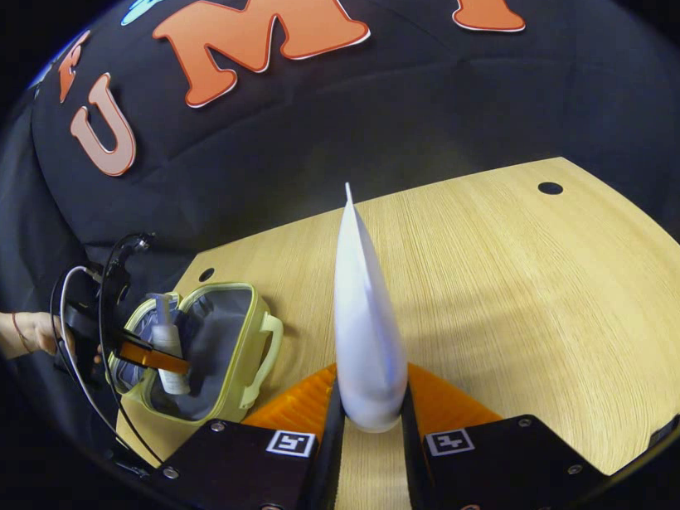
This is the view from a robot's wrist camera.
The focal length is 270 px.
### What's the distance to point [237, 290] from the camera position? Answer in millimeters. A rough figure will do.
440

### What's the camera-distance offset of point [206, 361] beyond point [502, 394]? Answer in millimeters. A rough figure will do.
174

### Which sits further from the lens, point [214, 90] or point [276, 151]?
point [276, 151]

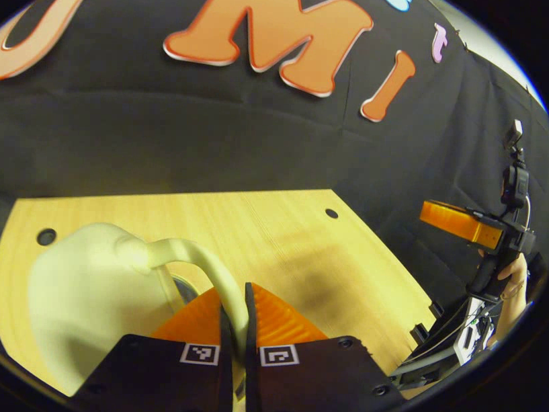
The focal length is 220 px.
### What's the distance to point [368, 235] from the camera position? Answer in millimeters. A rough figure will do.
807

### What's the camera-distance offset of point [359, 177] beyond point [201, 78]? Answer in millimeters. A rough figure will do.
623

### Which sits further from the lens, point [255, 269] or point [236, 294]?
point [255, 269]

